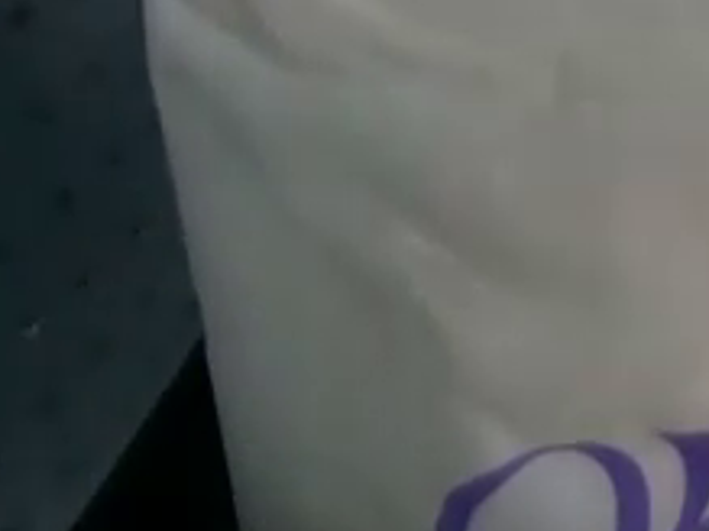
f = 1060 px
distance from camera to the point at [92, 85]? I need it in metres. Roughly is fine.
In camera coordinates, the point at [92, 85] has a depth of 0.33 m.

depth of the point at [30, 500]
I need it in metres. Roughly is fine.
The point at [30, 500] has a depth from the camera of 0.34 m.

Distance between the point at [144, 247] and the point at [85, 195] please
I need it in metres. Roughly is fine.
distance from the point at [144, 247] to the point at [85, 195] is roughly 0.03 m

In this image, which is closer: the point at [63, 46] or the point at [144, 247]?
Between the point at [63, 46] and the point at [144, 247], the one that comes first in depth is the point at [63, 46].

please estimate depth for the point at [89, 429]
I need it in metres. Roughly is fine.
The estimated depth of the point at [89, 429] from the camera is 0.36 m.

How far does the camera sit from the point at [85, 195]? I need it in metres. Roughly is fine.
In camera coordinates, the point at [85, 195] has a depth of 0.34 m.

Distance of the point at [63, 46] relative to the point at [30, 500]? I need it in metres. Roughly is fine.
From the point at [30, 500] to the point at [63, 46] it is 0.14 m.

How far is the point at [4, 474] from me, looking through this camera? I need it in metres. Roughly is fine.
The camera depth at the point at [4, 474] is 0.33 m.

